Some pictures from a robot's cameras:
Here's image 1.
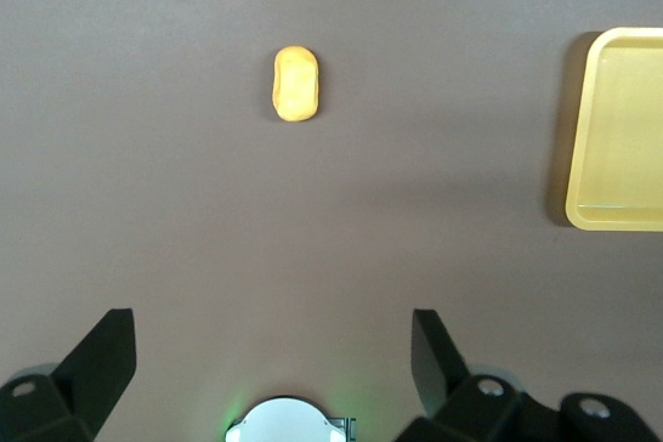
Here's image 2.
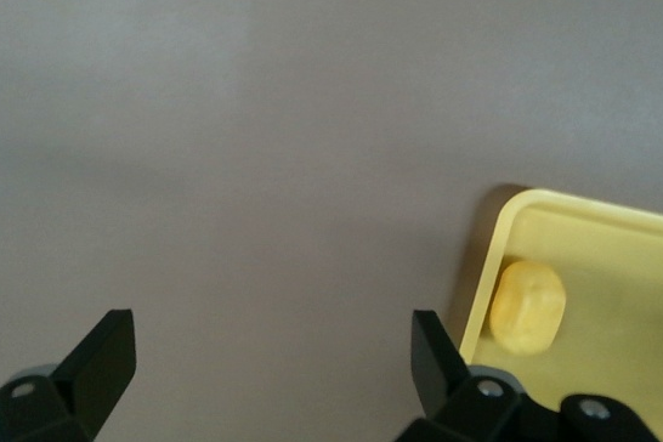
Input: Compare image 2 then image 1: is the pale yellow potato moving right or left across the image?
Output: left
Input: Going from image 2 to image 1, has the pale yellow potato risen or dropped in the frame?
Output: risen
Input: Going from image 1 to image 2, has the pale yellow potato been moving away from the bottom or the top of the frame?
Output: the top
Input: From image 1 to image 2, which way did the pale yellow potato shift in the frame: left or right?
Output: right
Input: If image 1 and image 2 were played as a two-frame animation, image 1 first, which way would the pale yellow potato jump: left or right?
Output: right
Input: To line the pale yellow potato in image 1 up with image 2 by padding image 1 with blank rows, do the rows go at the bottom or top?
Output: top
